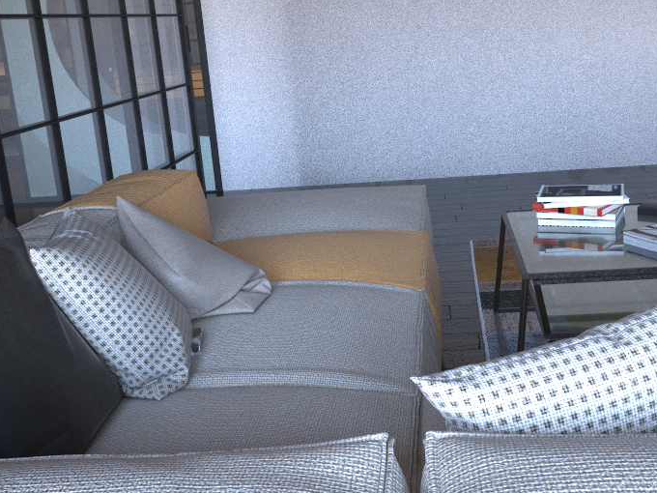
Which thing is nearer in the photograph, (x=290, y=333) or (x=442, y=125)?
(x=290, y=333)

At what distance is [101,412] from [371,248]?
1236mm

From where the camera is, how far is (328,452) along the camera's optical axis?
91 cm

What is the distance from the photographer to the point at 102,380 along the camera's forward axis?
1635 millimetres

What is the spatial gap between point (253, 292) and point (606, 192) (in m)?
1.21

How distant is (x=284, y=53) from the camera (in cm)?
574

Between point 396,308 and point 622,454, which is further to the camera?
point 396,308

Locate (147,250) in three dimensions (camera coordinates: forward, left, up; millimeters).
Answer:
(2096, 435, -10)

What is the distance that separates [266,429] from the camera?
151 centimetres

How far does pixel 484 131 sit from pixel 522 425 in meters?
4.92

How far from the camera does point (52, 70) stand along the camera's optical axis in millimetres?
3191

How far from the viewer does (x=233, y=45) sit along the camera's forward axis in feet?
18.9

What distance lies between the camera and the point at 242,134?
592 cm

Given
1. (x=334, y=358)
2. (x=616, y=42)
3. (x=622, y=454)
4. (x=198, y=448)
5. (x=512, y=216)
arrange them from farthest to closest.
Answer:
(x=616, y=42)
(x=512, y=216)
(x=334, y=358)
(x=198, y=448)
(x=622, y=454)

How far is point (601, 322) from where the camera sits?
2.43m

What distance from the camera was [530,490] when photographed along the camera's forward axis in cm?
77

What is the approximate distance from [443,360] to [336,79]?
131 inches

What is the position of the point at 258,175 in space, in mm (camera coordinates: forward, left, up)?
(5983, 484, 495)

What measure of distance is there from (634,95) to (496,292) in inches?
121

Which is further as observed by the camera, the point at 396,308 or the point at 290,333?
the point at 396,308

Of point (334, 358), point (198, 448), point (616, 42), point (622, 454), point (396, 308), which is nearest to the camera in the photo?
point (622, 454)

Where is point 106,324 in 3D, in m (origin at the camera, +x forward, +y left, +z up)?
(1.68, 0.42, -0.15)

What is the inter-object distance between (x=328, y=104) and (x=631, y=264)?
12.4 ft
